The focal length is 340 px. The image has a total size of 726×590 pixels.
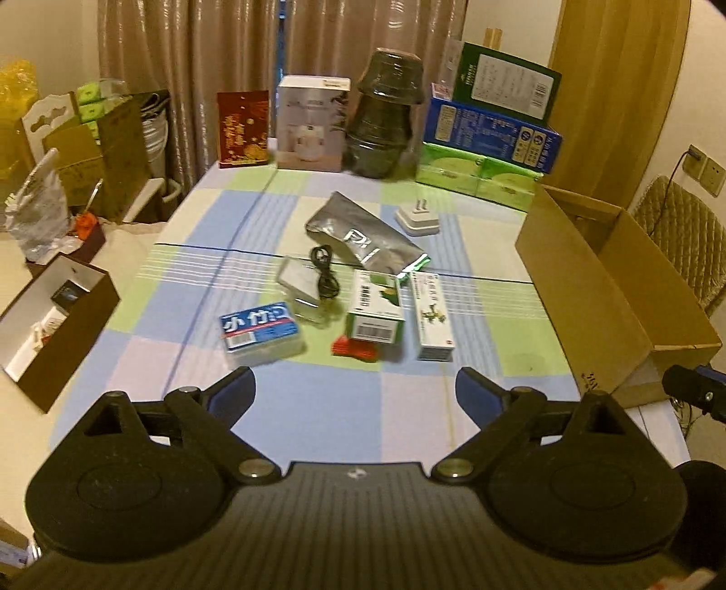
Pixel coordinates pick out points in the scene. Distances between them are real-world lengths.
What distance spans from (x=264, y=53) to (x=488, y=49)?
1.171m

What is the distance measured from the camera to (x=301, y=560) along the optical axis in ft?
0.124

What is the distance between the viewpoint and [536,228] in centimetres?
47.5

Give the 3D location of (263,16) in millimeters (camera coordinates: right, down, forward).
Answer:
(-405, -1185, 1077)

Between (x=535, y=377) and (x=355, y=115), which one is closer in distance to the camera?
(x=535, y=377)

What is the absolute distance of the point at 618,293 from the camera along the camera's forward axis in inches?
11.29

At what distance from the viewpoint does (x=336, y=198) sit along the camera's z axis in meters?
0.502

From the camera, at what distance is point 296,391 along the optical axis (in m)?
0.319

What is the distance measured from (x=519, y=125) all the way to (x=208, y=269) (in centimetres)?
59.2

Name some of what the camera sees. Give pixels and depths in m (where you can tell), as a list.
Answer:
- brown open box (55, 318)
- table (318, 422): 0.298 m
- white plug adapter (418, 218): 0.520 m

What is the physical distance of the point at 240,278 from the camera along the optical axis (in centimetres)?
42.2

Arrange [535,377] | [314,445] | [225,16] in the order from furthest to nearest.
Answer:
[225,16] → [535,377] → [314,445]

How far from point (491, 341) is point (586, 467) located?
363 mm

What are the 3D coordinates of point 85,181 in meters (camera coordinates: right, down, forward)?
(-0.903, -0.360, 0.816)

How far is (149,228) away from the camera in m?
0.893

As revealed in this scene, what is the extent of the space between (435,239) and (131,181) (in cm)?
116.4

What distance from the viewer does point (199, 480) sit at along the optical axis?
0.171ft

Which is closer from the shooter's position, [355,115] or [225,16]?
[355,115]
